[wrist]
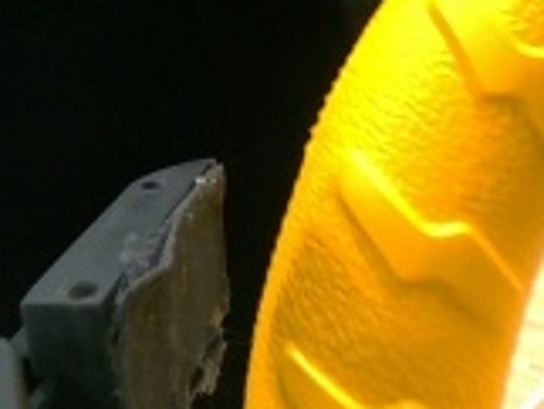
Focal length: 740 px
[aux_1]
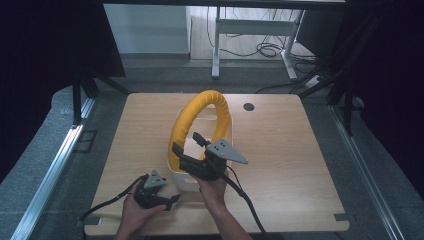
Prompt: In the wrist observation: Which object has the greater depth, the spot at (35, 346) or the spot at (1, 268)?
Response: the spot at (1, 268)

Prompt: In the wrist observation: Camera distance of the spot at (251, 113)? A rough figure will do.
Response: approx. 1.32 m

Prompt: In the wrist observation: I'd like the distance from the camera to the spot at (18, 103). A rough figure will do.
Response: approx. 1.12 m

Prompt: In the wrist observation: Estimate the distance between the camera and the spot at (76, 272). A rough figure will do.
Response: approx. 0.08 m

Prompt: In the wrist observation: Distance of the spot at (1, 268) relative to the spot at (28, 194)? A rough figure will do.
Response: approx. 0.11 m

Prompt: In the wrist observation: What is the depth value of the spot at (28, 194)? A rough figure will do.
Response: approx. 1.15 m

